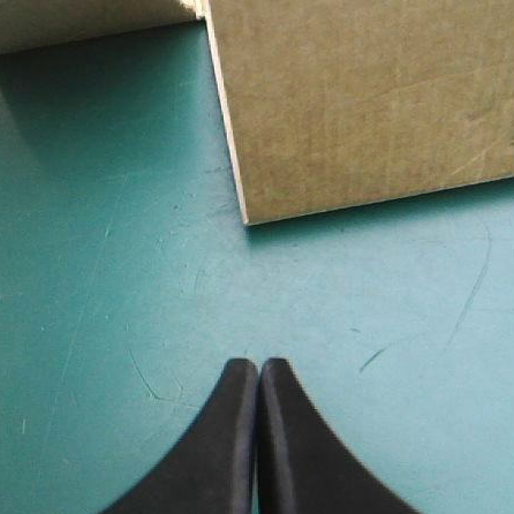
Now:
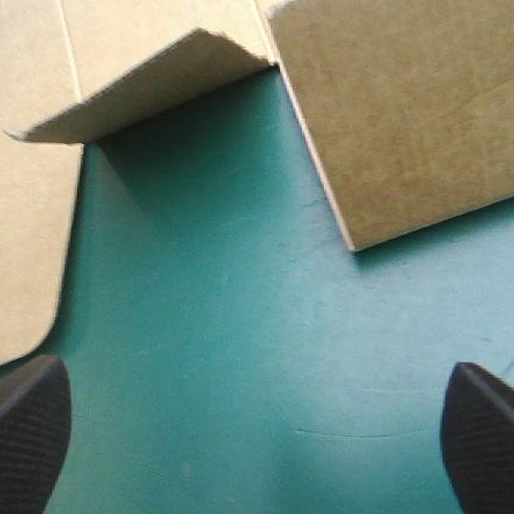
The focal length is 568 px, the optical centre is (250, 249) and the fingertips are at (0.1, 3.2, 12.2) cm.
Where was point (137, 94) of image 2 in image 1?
[42, 12]
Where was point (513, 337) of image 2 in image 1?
[380, 331]
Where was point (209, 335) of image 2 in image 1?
[77, 289]
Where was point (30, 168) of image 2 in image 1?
out of view
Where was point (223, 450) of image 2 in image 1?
[68, 409]
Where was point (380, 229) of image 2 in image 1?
[278, 207]
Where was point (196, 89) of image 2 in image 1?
[113, 24]
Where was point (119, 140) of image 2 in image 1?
[13, 62]
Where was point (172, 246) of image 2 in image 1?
[54, 188]
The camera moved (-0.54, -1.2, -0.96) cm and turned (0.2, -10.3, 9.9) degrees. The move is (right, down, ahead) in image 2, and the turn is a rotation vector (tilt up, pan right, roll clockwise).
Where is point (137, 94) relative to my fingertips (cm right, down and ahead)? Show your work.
In image 1: (42, 12)
Lens distortion: small
Corrected for the turn = (42, 12) rotated by (-0.2, 10.3, -9.9) degrees = (117, 55)
Shift in y = 55 − 94 = -39 px
Pixels from centre = 55 − 249 = -194 px
Depth = (focal length × move down − pixels from centre × move ahead) ÷ shift = (568 × (-1.2) − (-194) × (-0.96)) ÷ (-39) = (-681.6 − 186.24) ÷ (-39) = -867.84 ÷ (-39) = 22.3 cm
Right of the camera = (x − centre x) × depth ÷ focal length = (137 − 250) × 22.3 ÷ 568 = -4.4 cm
Down from the camera = (y − centre y) × depth ÷ focal length = (94 − 249) × 22.3 ÷ 568 = -6.1 cm
From the fingertips = (right, down, depth) − fingertips = (-4.4, -6.1, 22.3) − (0.1, 3.2, 12.2) = (-4.5, -9.3, 10.1) cm
Would closing now pinch that exact spot? no
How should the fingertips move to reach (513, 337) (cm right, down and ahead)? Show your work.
In image 1: (380, 331)
Lens distortion: small
Corrected for the turn = (380, 331) rotated by (-0.2, 10.3, -9.9) degrees = (506, 304)
Shift in y = 304 − 337 = -33 px
Pixels from centre = 304 − 249 = 55 px
Depth = (focal length × move down − pixels from centre × move ahead) ÷ shift = (568 × (-1.2) − 55 × (-0.96)) ÷ (-33) = (-681.6 − (-52.8)) ÷ (-33) = -628.8 ÷ (-33) = 19.1 cm
Right of the camera ≈ 8.7 cm
Down from the camera ≈ 2.9 cm
From the fingertips = (right, down, depth) − fingertips = (8.7, 2.9, 19.1) − (0.1, 3.2, 12.2) = (8.6, -0.3, 6.9) cm
Would closing now pinch that exact spot? no
